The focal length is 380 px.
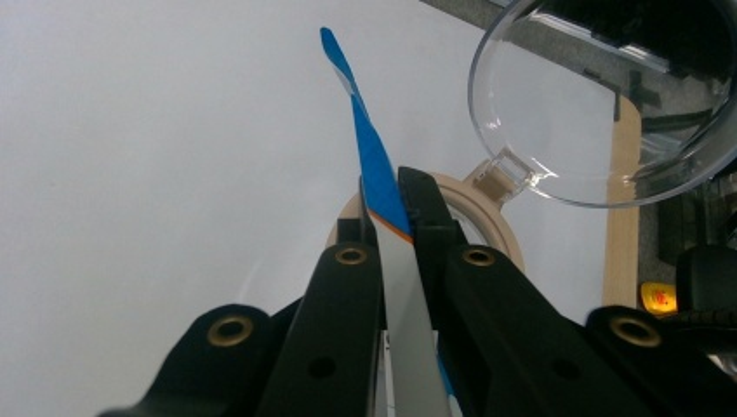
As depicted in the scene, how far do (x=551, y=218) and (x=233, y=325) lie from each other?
0.269 metres

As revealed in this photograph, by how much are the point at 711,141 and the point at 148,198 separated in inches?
10.10

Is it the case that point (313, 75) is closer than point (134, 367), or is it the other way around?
point (134, 367)

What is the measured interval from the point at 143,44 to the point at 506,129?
252 mm

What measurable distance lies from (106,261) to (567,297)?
0.287 m

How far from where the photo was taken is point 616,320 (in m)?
0.064

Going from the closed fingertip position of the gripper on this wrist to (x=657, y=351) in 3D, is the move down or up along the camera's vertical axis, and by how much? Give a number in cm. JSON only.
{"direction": "down", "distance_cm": 2.0}

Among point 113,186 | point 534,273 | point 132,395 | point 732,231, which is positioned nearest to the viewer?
point 132,395

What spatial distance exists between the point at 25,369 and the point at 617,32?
0.929 ft

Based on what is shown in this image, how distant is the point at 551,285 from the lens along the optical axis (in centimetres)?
25.9

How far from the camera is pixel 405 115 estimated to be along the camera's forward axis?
0.285m

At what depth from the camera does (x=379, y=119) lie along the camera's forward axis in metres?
0.279

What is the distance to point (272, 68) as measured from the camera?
274 mm

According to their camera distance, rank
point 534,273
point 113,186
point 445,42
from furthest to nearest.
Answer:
point 445,42 > point 534,273 > point 113,186

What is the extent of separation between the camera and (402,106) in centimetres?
28.7

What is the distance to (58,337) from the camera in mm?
187

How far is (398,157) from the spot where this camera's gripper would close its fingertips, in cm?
16.5

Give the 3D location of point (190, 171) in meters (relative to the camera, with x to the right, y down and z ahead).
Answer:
(-0.110, -0.023, 0.233)

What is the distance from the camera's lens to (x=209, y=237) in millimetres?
221

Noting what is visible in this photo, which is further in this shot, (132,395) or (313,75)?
(313,75)

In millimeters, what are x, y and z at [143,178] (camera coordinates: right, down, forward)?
(-135, -18, 225)

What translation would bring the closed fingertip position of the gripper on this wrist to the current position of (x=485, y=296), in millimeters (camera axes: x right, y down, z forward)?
(11, 14, -45)

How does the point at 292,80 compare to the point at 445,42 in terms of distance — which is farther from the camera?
the point at 445,42

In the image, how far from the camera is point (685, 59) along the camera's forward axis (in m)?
0.111

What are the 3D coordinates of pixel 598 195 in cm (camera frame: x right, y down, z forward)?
(8.2, -0.5, 13.4)

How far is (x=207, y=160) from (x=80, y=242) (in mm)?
81

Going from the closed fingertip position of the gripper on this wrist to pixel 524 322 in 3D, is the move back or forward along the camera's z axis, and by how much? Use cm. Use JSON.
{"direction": "back", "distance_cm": 5.1}
